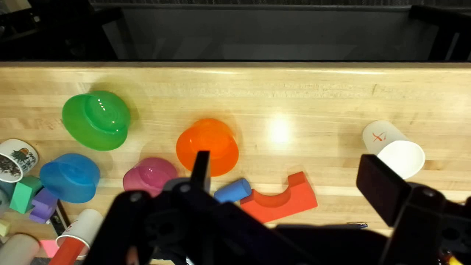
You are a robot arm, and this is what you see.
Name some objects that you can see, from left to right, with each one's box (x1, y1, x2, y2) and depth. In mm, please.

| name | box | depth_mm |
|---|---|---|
| white paper cup | [0, 139, 39, 183] | 563 |
| green block | [10, 176, 42, 214] | 601 |
| purple block | [29, 188, 58, 223] | 609 |
| blue bowl | [40, 153, 100, 203] | 611 |
| white paper cup | [56, 209, 103, 257] | 638 |
| green bowl | [62, 91, 131, 151] | 532 |
| pink bowl | [123, 158, 178, 197] | 568 |
| orange bowl | [176, 119, 239, 177] | 533 |
| red arch block | [240, 172, 318, 223] | 557 |
| white paper cup | [362, 120, 425, 179] | 449 |

